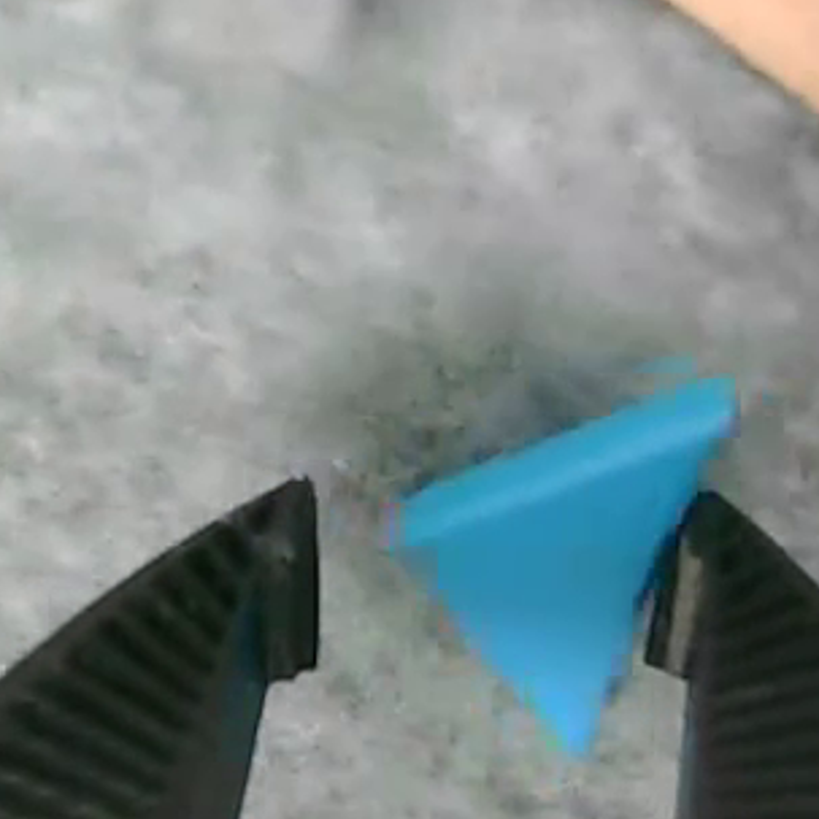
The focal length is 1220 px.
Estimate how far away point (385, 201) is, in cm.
11.4
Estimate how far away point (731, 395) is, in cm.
11.8
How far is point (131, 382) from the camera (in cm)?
12.2
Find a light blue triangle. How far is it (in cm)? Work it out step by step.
Pixel: (574, 533)
Opposite edges: (447, 478), (656, 568)
Span in the image = sqrt((656 - 447)^2 + (568 - 478)^2) = 228 px
Real span: about 2.2 cm
Distance = focal length * real span / span in the image = 1220 * 2.2 / 228 = 11.8 cm
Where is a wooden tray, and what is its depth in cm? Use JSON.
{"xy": [801, 17], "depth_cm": 9.9}
